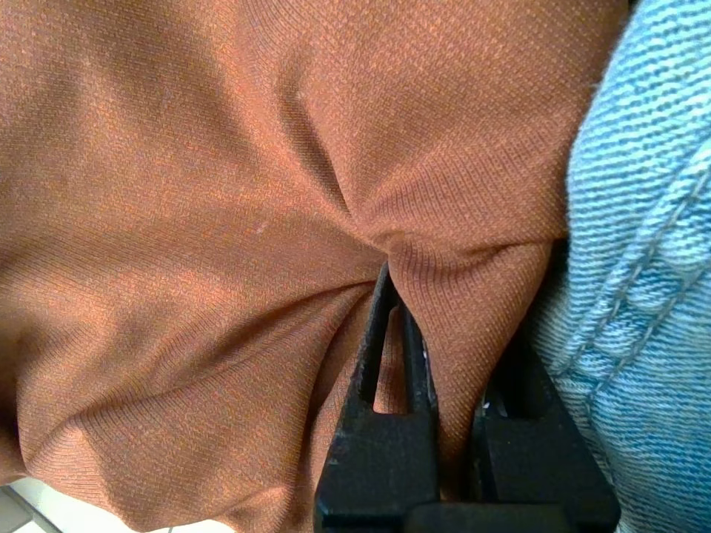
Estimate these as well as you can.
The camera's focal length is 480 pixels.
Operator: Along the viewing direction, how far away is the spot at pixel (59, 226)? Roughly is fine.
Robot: 6 in
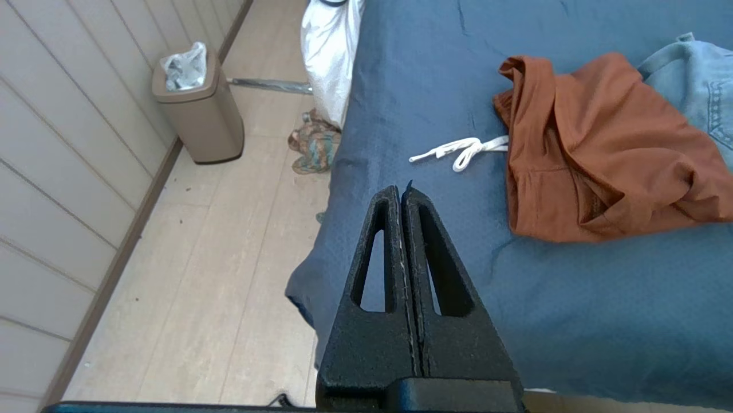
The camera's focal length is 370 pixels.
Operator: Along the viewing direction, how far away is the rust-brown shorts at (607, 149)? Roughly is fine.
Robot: 18 in
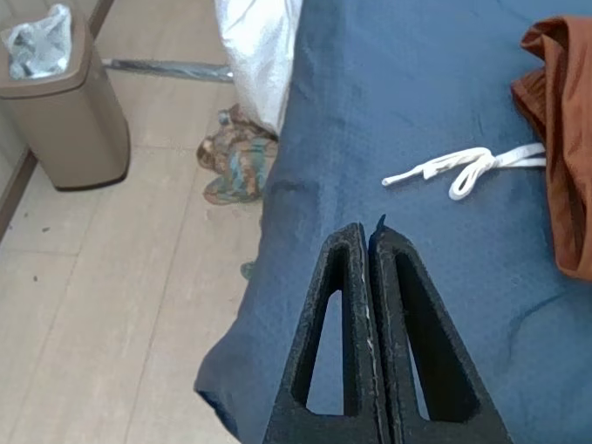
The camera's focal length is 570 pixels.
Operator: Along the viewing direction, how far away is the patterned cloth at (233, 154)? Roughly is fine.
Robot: 51 in
